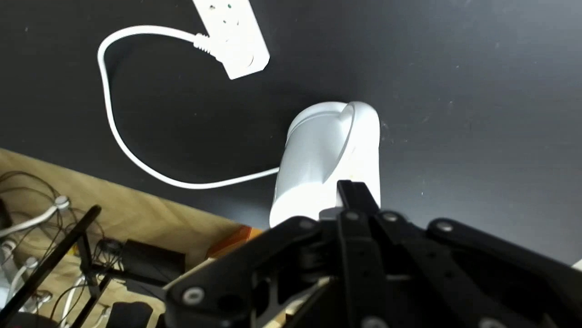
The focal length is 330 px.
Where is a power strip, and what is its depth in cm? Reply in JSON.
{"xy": [227, 15], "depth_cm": 39.8}
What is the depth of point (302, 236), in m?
0.113
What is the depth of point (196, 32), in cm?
42.7
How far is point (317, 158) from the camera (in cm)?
36.5
